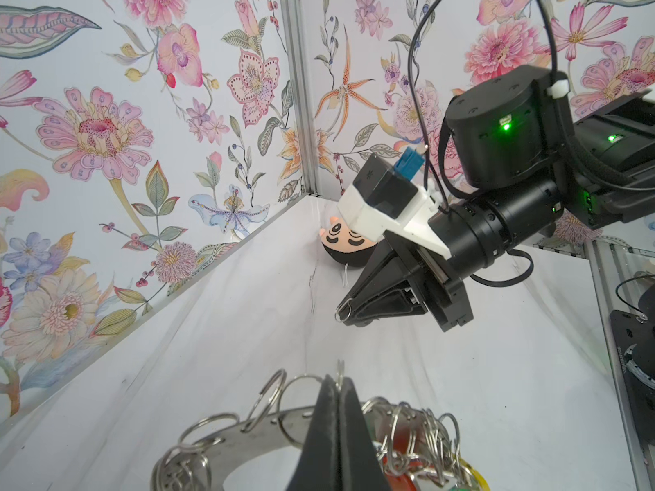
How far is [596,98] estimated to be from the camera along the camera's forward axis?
475mm

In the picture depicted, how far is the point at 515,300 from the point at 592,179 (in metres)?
0.356

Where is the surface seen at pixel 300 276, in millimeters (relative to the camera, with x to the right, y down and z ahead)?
(-56, 60, 587)

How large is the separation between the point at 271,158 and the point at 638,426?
0.822 metres

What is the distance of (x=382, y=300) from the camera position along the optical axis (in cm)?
26.0

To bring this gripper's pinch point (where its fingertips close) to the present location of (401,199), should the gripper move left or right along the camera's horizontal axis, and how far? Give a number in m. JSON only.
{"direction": "right", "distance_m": 0.047}

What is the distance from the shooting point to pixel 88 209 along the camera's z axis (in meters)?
0.467

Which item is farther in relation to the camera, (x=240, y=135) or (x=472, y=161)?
(x=240, y=135)

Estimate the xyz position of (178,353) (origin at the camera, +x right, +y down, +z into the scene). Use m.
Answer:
(-0.245, 0.167, 0.470)

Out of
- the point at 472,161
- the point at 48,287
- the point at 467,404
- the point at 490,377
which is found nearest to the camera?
the point at 472,161

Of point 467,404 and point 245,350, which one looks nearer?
point 467,404

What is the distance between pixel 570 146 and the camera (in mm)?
193

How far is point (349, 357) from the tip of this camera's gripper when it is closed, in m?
0.358

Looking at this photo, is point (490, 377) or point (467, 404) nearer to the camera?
point (467, 404)

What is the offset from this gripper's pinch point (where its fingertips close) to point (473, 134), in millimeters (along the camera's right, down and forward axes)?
(103, -124, 99)

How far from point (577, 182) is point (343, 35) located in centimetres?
64.2

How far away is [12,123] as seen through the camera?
37.6cm

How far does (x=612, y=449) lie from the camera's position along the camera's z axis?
12.23 inches

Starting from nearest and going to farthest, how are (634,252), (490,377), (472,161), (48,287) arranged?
(472,161), (490,377), (48,287), (634,252)

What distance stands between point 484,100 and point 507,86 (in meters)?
0.017

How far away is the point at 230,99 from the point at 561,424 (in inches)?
30.83

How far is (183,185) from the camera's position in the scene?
1.945 feet

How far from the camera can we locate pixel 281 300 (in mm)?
540

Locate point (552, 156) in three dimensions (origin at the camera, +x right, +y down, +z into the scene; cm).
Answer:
(17.0, -6.3, 20.1)

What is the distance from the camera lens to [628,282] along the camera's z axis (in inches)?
19.15

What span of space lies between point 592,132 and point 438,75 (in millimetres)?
462

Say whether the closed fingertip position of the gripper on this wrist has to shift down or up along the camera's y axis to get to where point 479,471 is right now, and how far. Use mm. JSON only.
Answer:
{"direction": "down", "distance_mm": 189}
